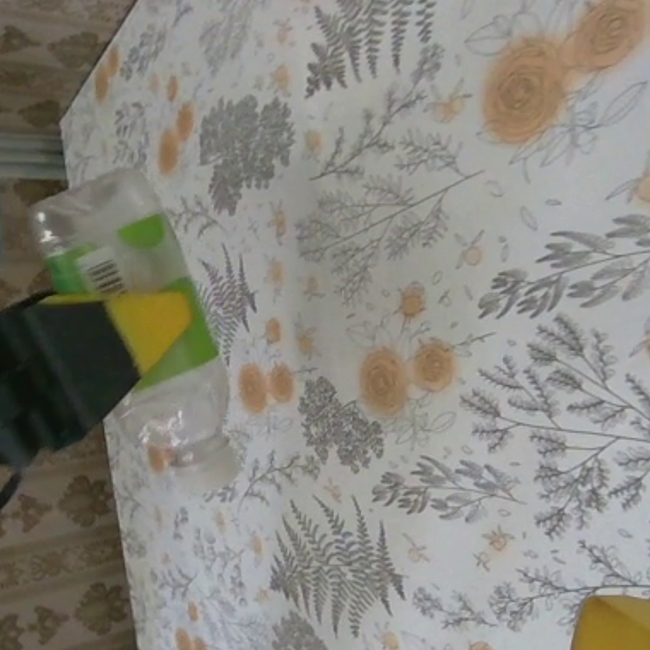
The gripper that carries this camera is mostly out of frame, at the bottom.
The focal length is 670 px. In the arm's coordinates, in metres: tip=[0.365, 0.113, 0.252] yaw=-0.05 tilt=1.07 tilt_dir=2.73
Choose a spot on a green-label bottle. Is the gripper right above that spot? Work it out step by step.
Green-label bottle: at (118, 250)
Where the gripper would land: right of the image
Gap right in the image ≈ -0.207 m
Gap up in the image ≈ 0.068 m
Image right, in the arm's axes = (cos(yaw), sin(yaw)) = (cos(-0.05), sin(-0.05)) = (0.999, -0.050)
Image up, in the arm's axes = (-sin(yaw), cos(yaw)) = (0.050, 0.999)
Move = gap right × image right + gap up × image up = -0.207 × (0.999, -0.050) + 0.068 × (0.050, 0.999) = (-0.203, 0.078) m
Target = tip + move = (0.365, 0.113) + (-0.203, 0.078) = (0.162, 0.191) m
Distance to move = √((-0.203)² + 0.078²) = 0.217 m
Lined up (within 0.02 m)? 0.217 ≥ 0.02, so no
